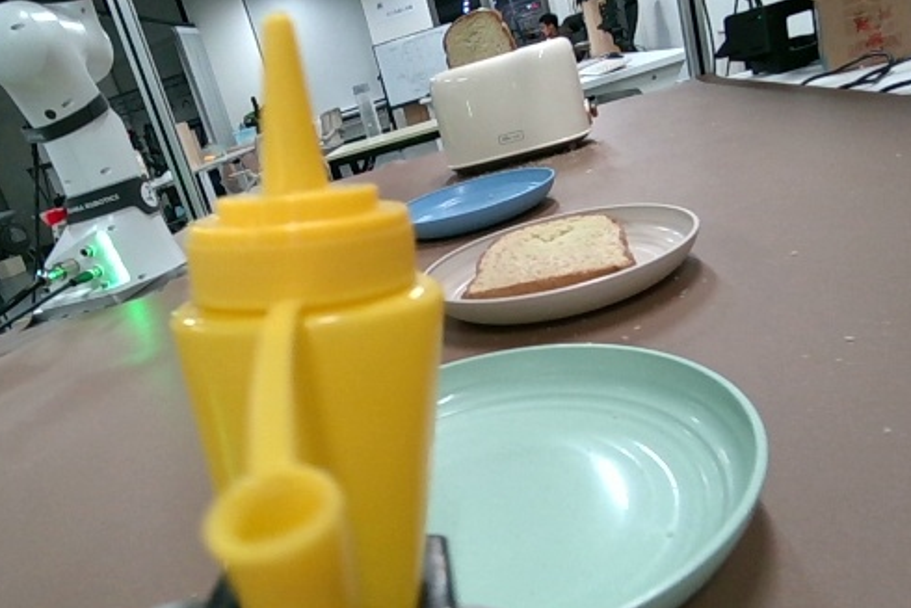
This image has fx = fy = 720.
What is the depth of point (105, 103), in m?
0.987
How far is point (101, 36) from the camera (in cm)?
101.6
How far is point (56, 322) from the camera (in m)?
0.944
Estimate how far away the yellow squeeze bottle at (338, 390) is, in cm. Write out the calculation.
Real span: about 3.7 cm
Opposite edges: (186, 379), (434, 397)
Apparent span = sqrt((434 - 186)^2 + (397 - 379)^2) = 249 px
Distance = focal length * real span / apparent span = 720 * 3.7 / 249 = 10.7 cm
